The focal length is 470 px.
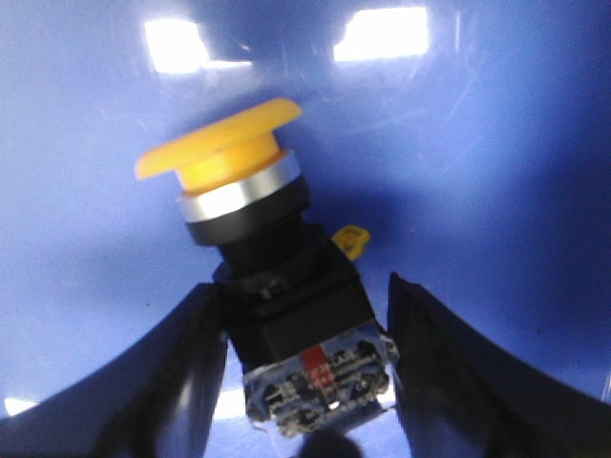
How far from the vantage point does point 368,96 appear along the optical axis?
0.122 m

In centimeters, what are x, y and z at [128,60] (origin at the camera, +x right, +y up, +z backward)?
(-4.5, 3.7, -11.9)

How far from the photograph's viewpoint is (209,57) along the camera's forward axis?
119 mm

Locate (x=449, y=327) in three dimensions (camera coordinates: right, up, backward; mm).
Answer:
(28, -24, -93)

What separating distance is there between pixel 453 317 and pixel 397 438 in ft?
0.299

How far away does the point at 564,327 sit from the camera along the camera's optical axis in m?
0.149

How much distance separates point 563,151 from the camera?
0.419ft

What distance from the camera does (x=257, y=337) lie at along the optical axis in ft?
0.352

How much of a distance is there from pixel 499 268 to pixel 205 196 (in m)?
0.091

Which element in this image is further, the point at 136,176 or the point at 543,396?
the point at 136,176

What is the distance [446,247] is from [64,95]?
113 millimetres

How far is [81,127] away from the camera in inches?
4.93

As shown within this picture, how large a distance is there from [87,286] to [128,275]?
13 millimetres

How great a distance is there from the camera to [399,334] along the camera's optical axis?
0.117 metres

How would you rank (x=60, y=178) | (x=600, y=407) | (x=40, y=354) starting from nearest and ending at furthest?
1. (x=600, y=407)
2. (x=60, y=178)
3. (x=40, y=354)

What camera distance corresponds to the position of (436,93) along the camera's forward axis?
122 mm

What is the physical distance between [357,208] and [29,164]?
0.091 m

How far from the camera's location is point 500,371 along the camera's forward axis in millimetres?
77

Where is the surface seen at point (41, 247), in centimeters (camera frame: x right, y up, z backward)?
(-7.7, -1.2, -13.8)

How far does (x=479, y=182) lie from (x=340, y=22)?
58 mm

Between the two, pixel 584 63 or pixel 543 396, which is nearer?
pixel 543 396

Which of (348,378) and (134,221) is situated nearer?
(348,378)

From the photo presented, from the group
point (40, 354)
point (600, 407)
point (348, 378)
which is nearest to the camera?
point (600, 407)
